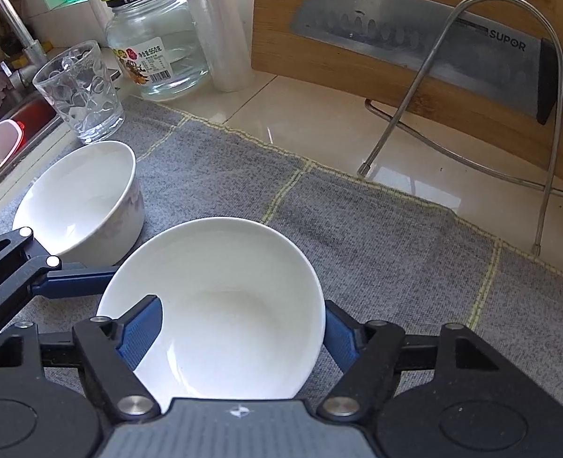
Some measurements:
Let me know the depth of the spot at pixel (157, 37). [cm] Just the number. 30.0
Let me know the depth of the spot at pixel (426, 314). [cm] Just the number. 18.9
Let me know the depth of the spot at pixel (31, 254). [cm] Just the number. 15.5
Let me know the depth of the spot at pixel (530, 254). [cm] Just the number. 19.7
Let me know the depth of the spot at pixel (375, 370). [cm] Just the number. 7.0
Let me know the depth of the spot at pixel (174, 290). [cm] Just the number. 16.7
